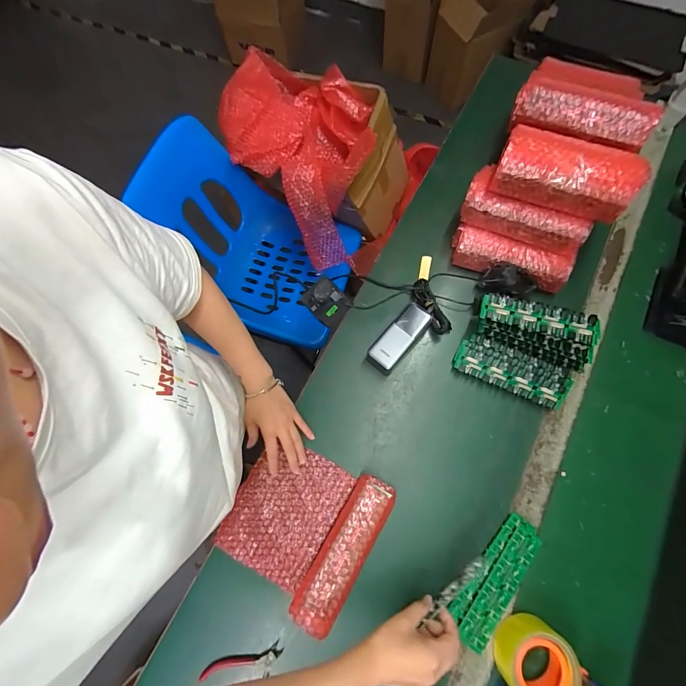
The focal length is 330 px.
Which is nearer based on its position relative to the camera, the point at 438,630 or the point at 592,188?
the point at 438,630

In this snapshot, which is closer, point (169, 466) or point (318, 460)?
point (169, 466)

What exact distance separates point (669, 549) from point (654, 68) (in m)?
1.843

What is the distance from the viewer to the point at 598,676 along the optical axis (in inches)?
18.33

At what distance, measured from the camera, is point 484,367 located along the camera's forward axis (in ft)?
1.908

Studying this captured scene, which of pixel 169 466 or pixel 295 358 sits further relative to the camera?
pixel 295 358

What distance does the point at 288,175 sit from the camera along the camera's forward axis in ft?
2.711

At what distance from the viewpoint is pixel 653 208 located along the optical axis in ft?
2.378

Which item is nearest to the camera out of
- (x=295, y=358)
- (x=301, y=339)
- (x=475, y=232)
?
(x=475, y=232)

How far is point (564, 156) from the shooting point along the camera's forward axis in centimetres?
51.8

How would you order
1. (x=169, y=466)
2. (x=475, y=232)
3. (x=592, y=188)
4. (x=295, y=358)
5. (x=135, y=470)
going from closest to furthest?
(x=135, y=470)
(x=169, y=466)
(x=592, y=188)
(x=475, y=232)
(x=295, y=358)

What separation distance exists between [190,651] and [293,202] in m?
0.878

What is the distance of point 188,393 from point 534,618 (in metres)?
0.585

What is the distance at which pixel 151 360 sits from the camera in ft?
0.895

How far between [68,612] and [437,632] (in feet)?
1.374

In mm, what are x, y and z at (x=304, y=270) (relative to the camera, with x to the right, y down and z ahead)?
(-122, -228, 1057)

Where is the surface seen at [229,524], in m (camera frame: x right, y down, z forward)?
(-0.186, 0.299, 0.552)

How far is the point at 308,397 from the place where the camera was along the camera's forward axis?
24.29 inches

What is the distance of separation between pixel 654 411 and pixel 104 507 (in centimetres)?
80.8

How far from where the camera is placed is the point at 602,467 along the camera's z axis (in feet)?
1.888

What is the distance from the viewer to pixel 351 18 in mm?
2150

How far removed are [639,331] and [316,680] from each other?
29.67 inches

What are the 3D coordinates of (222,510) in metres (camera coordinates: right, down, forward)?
(-0.148, 0.206, 0.412)
